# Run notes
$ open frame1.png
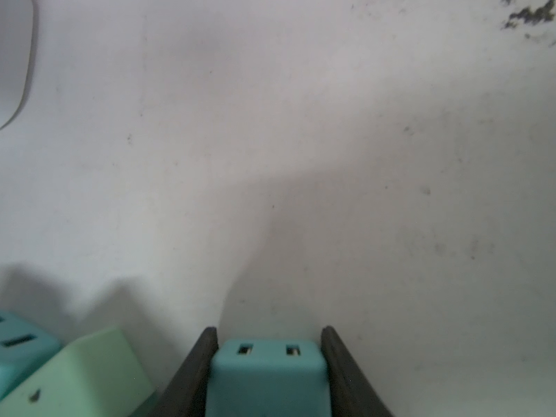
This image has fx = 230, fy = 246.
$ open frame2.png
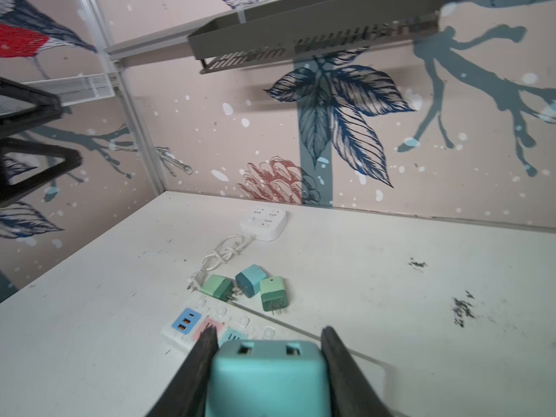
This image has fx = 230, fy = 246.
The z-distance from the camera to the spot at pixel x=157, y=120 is 74.9 centimeters.
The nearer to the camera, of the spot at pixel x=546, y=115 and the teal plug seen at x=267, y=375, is the teal plug seen at x=267, y=375.
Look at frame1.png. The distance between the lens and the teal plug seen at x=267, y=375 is 7.6 centimeters.
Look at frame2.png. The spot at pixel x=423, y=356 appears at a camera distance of 30.8 centimeters.
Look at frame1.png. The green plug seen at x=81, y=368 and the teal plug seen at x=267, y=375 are 6.7 centimeters apart.
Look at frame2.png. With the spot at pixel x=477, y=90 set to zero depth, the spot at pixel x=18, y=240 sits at 10.7 centimeters.
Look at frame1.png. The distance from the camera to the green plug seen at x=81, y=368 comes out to 8.1 centimeters.
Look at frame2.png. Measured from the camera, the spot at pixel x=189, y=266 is 49.6 centimeters away.
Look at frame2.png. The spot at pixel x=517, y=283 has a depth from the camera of 37.7 centimeters.
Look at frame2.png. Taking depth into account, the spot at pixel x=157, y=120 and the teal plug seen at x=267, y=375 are 84.3 centimeters apart.
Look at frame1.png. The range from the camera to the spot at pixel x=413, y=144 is 11.3 centimeters.
